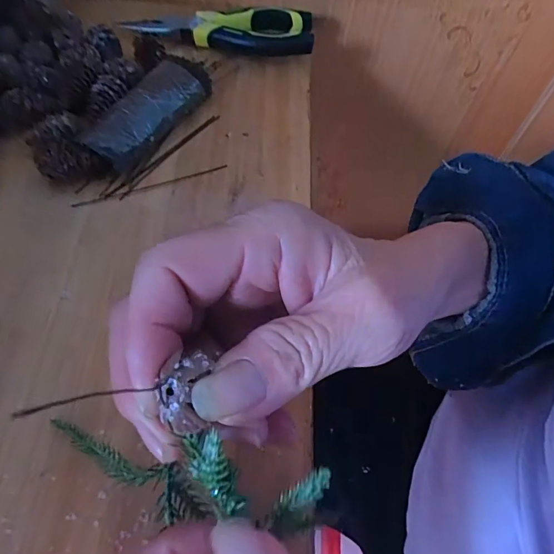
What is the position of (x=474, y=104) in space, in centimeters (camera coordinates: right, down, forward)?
(21.1, -18.4, 45.6)

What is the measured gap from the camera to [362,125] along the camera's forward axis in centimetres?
49.3

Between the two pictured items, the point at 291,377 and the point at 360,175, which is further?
the point at 360,175

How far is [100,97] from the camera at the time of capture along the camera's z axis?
0.288 metres

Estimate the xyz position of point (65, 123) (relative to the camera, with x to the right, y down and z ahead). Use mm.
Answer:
(-136, -99, 275)

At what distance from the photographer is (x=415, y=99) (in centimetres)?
45.8

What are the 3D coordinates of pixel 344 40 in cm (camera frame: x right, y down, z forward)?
(6.5, -22.6, 40.8)

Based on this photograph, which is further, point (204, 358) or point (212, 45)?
point (212, 45)

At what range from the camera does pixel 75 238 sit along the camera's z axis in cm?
25.5

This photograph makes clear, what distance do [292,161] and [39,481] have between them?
235mm

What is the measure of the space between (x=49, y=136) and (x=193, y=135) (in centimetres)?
9.0

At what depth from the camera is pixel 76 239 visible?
25.4 centimetres

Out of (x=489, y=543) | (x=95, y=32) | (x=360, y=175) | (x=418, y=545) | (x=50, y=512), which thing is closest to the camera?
(x=50, y=512)

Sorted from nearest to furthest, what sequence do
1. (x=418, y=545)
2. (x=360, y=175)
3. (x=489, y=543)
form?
(x=489, y=543)
(x=418, y=545)
(x=360, y=175)

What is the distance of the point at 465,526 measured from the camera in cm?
25.4

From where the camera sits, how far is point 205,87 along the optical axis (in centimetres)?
31.5

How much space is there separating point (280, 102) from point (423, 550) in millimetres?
326

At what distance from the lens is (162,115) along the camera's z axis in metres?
0.291

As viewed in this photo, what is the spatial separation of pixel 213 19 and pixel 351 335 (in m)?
0.323

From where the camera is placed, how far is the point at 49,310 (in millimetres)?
231

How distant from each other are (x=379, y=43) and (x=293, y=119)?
16.3 centimetres

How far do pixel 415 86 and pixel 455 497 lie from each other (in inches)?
15.01

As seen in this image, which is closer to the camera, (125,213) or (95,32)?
(125,213)
